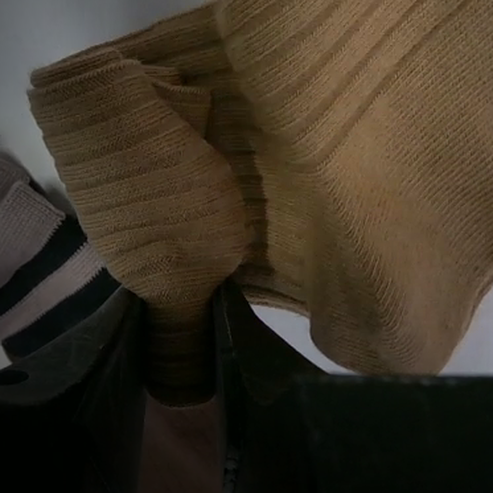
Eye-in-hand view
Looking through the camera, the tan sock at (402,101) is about 0.10 metres away.
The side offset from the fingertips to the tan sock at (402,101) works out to 0.04 metres right.
